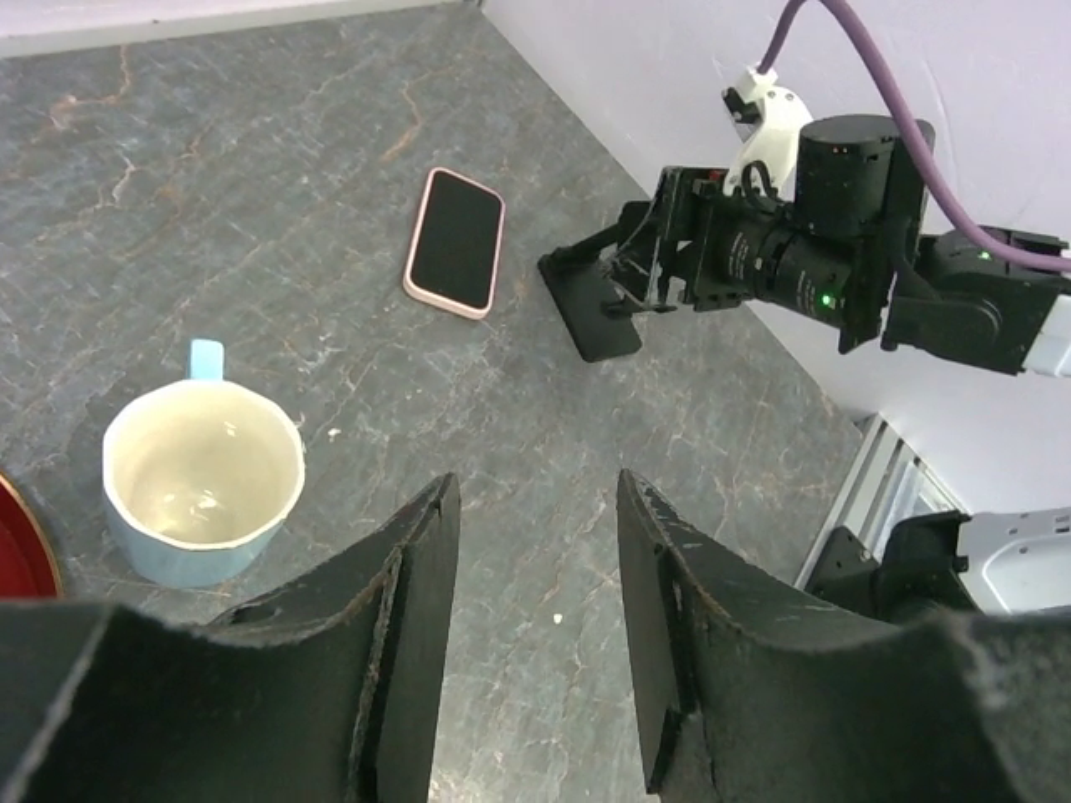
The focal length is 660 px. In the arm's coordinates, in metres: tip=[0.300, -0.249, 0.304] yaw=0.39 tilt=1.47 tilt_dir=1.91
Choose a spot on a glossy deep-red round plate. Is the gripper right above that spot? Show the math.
Glossy deep-red round plate: pixel (27, 564)
Going straight down, the gripper lands at: (308, 687)
Error right in the image ≈ -0.149 m
Error up in the image ≈ 0.043 m
Image right, in the arm's axes = (cos(yaw), sin(yaw)) = (cos(0.39), sin(0.39)) = (0.925, 0.380)
Image up, in the arm's axes = (-sin(yaw), cos(yaw)) = (-0.380, 0.925)
Move = error right · image right + error up · image up = -0.149 · (0.925, 0.380) + 0.043 · (-0.380, 0.925) = (-0.154, -0.017) m
New position = tip + move = (0.300, -0.249) + (-0.154, -0.017) = (0.146, -0.266) m
Distance to move = √((-0.154)² + (-0.017)²) = 0.155 m
Lined up (within 0.02 m)? 0.155 ≥ 0.02, so no
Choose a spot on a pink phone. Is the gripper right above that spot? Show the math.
Pink phone: pixel (452, 268)
Going straight down, the gripper lands at: (308, 687)
Error right in the image ≈ 0.052 m
Error up in the image ≈ 0.330 m
Image right, in the arm's axes = (cos(yaw), sin(yaw)) = (cos(0.39), sin(0.39)) = (0.925, 0.380)
Image up, in the arm's axes = (-sin(yaw), cos(yaw)) = (-0.380, 0.925)
Move = error right · image right + error up · image up = 0.052 · (0.925, 0.380) + 0.330 · (-0.380, 0.925) = (-0.077, 0.325) m
New position = tip + move = (0.300, -0.249) + (-0.077, 0.325) = (0.223, 0.076) m
Distance to move = √((-0.077)² + 0.325²) = 0.334 m
Lined up (within 0.02 m)? 0.334 ≥ 0.02, so no
